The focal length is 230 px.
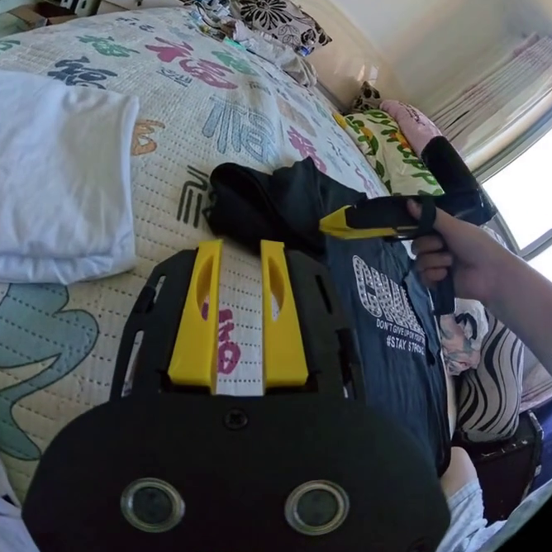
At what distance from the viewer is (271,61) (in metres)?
0.831

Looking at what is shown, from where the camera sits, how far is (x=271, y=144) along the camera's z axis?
0.334 meters

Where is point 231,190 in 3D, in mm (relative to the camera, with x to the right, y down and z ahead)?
(-41, -80, 203)

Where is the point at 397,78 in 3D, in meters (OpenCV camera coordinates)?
(1.153, -1.641, 1.396)

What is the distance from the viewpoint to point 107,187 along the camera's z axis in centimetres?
10.2

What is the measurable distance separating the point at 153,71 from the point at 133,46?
114 mm

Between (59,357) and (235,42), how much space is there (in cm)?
118.5

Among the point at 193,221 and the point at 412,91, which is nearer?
the point at 193,221

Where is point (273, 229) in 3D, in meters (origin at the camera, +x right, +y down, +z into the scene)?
(-0.002, -0.046, 0.227)

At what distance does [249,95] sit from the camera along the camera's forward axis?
0.375 metres

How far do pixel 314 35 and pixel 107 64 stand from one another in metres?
1.613

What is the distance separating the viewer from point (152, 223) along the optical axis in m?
0.154

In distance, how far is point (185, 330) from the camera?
0.074m

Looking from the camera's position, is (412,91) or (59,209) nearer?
(59,209)

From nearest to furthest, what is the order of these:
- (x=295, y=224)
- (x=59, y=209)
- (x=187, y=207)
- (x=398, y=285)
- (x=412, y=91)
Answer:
(x=59, y=209) → (x=187, y=207) → (x=295, y=224) → (x=398, y=285) → (x=412, y=91)

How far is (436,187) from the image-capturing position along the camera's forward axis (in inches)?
41.05

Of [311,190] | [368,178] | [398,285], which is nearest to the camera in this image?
[311,190]

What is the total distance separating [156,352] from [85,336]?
0.082 m

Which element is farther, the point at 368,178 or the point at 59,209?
the point at 368,178

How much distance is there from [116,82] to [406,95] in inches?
94.55

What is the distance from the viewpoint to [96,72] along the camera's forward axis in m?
0.143

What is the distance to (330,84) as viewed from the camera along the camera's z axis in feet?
4.612

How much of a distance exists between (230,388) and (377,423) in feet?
0.421
